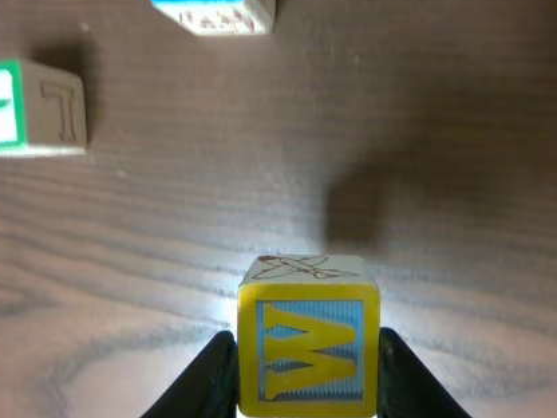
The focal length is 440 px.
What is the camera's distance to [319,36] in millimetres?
149

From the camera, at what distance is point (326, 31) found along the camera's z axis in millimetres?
148

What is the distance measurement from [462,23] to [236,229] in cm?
10.4

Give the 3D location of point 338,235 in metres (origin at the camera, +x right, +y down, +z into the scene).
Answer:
(0.021, 0.009, 0.154)

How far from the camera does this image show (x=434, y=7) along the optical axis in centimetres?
13.9

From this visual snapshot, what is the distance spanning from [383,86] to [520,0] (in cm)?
4.9

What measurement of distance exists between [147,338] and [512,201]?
0.14 meters

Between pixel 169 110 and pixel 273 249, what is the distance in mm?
66

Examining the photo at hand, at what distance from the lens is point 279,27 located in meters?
0.15

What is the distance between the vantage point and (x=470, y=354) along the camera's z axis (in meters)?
0.15

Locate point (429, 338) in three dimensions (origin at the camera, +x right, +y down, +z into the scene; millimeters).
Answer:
(53, 45, 149)

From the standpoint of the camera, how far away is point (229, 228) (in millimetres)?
164

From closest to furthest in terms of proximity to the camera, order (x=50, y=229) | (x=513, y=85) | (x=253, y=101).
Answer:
(x=513, y=85) < (x=253, y=101) < (x=50, y=229)

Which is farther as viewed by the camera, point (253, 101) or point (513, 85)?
point (253, 101)

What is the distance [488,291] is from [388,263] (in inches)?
1.34

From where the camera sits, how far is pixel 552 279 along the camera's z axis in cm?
13.7

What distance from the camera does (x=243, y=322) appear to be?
89 mm

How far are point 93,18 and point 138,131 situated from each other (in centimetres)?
4.8

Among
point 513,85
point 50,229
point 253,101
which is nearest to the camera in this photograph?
point 513,85

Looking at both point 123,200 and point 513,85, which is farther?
point 123,200

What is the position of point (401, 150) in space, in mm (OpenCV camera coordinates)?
(42, -20, 146)

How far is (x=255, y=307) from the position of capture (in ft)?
0.29
